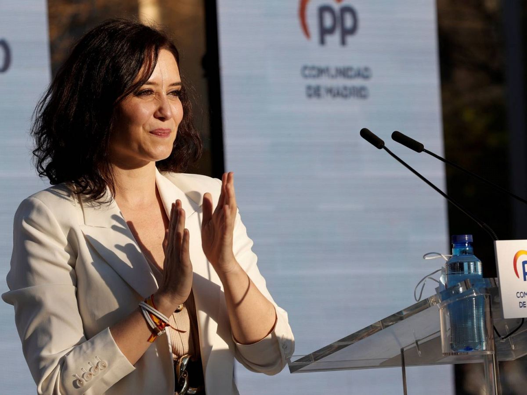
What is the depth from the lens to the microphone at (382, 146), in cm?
660.5
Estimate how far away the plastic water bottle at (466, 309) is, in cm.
649.2
